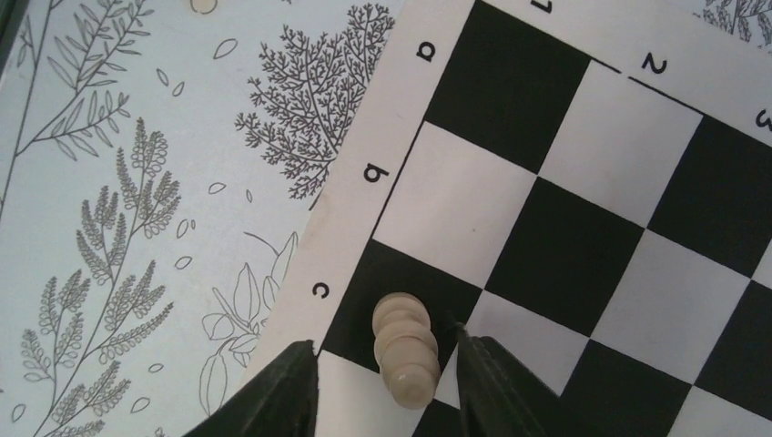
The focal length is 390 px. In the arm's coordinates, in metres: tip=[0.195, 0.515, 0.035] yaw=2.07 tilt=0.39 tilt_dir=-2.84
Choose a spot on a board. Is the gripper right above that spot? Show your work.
Board: at (545, 198)
Spot straight below the gripper: (395, 361)
Error right in the image ≈ 0.047 m
Error up in the image ≈ 0.040 m
Image right, in the arm's axes = (cos(yaw), sin(yaw)) = (cos(2.07), sin(2.07)) = (-0.479, 0.878)
Image up, in the arm's axes = (-sin(yaw), cos(yaw)) = (-0.878, -0.479)
Move = error right × image right + error up × image up = 0.047 × (-0.479, 0.878) + 0.040 × (-0.878, -0.479) = (-0.058, 0.022) m
New position = tip + move = (0.195, 0.515) + (-0.058, 0.022) = (0.137, 0.537) m
Distance to move = √((-0.058)² + 0.022²) = 0.062 m
Lined up (within 0.02 m)? 0.062 ≥ 0.02, so no
